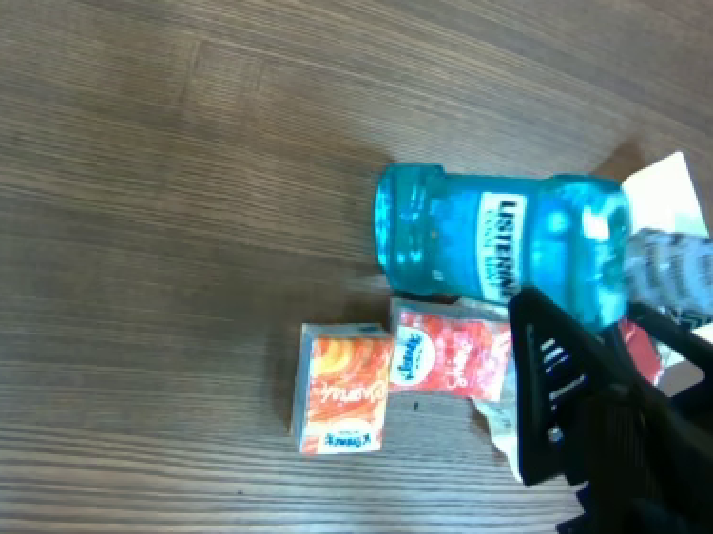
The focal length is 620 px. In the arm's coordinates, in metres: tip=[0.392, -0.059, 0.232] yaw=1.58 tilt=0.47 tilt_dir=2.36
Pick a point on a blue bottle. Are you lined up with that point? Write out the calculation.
Blue bottle: at (483, 236)
Spot straight below the gripper: (119, 207)
Gap right in the picture ≈ 0.160 m
Gap up in the picture ≈ -0.008 m
Picture right, in the arm's axes = (cos(yaw), sin(yaw)) = (cos(1.58), sin(1.58)) = (-0.009, 1.000)
Picture up, in the arm's axes = (-sin(yaw), cos(yaw)) = (-1.000, -0.009)
Move = gap right × picture right + gap up × picture up = 0.160 × (-0.009, 1.000) + (-0.008) × (-1.000, -0.009) = (0.007, 0.160) m
Goal = tip + move = (0.392, -0.059) + (0.007, 0.160) = (0.399, 0.101) m
Length of the move = √(0.007² + 0.160²) = 0.160 m
Lined up (within 0.02 m)? 0.160 ≥ 0.02, so no
